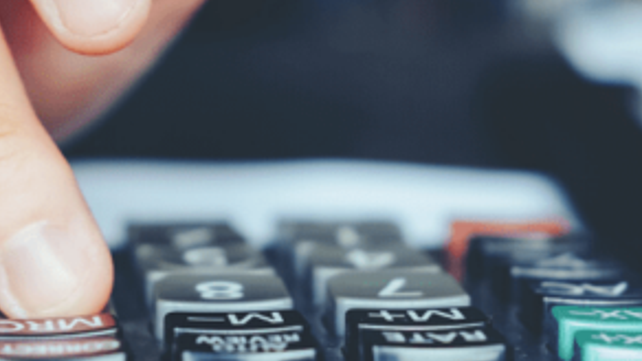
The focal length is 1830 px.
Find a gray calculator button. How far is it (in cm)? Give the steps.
Pixel: (436, 359)
Edges: (363, 359), (508, 359)
Apparent size = 508 − 363 = 145 px
Real size ≈ 1.5 cm
Distance from the camera = focal length × real size ÷ apparent size = 1830 × 1.5 ÷ 145 = 18.9 cm
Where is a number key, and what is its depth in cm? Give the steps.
Pixel: (390, 291)
Edges: (328, 298), (460, 287)
Apparent size = √((460 − 328)² + (298 − 287)²) = 132 px
Real size ≈ 1.5 cm
Distance from the camera = focal length × real size ÷ apparent size = 1830 × 1.5 ÷ 132 = 20.8 cm
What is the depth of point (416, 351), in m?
0.19
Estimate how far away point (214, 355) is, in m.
0.18
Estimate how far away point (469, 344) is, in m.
0.19
